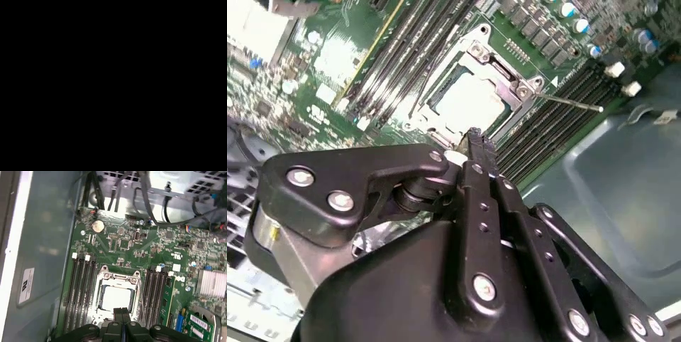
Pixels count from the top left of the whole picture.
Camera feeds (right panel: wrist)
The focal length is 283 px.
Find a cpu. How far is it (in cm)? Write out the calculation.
Location: (471, 104)
Opposite edges: (446, 125), (493, 86)
Span in pixels = sqrt((493 - 446)**2 + (125 - 86)**2) = 61 px
True span ~ 4.7 cm
Distance = focal length * true span / span in pixels = 283 * 4.7 / 61 = 21.8 cm
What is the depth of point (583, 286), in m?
0.097
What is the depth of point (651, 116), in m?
0.193
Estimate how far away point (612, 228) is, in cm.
16.6
